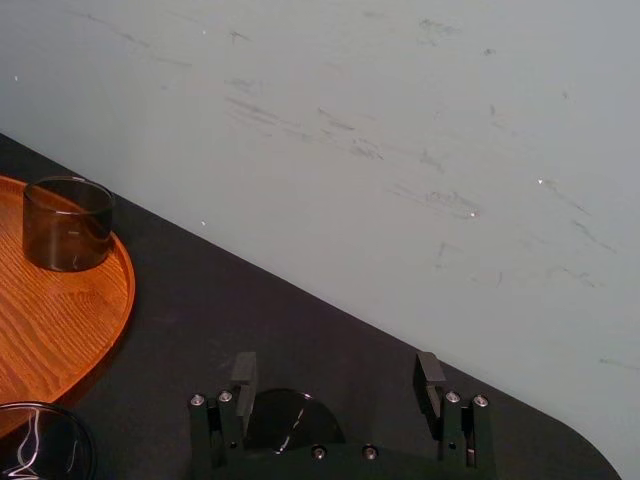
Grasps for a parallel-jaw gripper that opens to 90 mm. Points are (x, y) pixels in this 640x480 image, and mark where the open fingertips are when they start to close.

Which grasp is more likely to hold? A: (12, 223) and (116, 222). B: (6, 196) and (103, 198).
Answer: A

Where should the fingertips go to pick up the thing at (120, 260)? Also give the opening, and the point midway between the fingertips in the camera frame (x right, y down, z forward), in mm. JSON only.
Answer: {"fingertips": [[16, 236], [123, 234]], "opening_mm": 79, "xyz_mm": [-211, -9, 332]}

